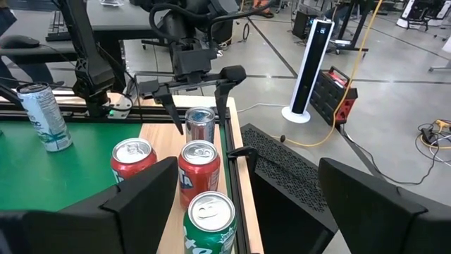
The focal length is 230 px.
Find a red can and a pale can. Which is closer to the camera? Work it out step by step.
Red can: pixel (134, 157), depth: about 32.2 cm
Pale can: pixel (199, 116), depth: about 39.9 cm
Comparison: 32.2 < 39.9
Closer: red can
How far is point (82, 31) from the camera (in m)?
0.52
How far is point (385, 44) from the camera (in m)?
5.08
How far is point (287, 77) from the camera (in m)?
3.23
